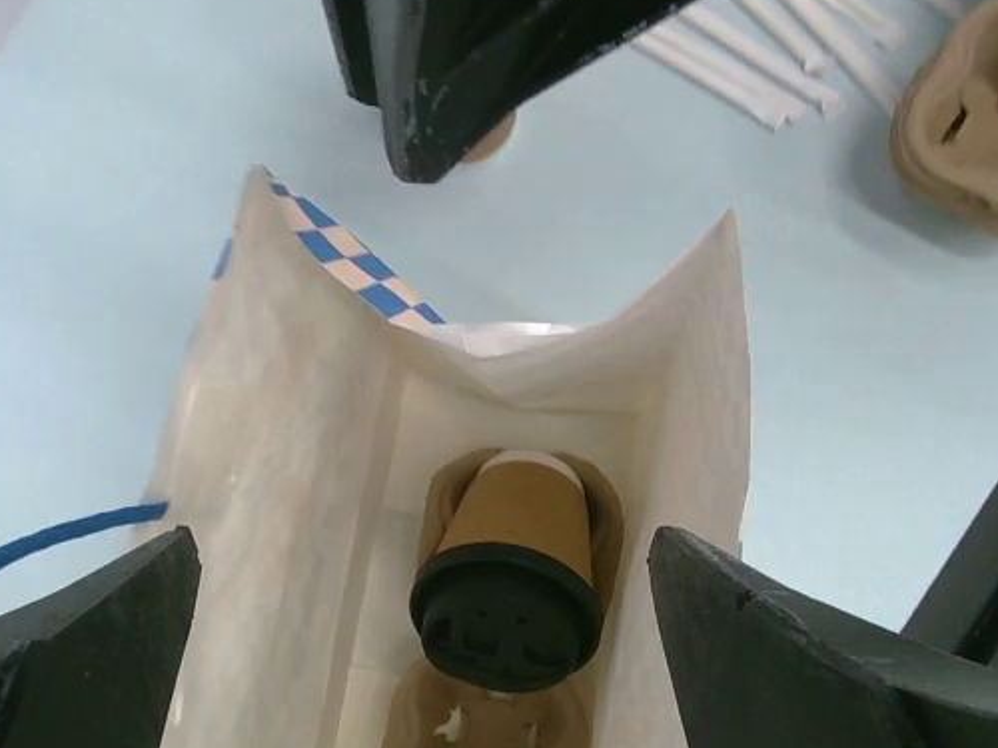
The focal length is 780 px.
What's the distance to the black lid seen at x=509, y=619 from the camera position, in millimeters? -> It's roughly 345 mm from the lens.
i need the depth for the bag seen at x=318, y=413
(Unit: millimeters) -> Depth: 329 mm.
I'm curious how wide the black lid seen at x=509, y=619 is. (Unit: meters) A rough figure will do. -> 0.09 m, roughly.
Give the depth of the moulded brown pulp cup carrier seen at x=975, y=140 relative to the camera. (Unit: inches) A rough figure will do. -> Approximately 16 in.
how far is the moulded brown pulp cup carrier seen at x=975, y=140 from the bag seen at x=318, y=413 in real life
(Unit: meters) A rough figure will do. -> Roughly 0.38 m.
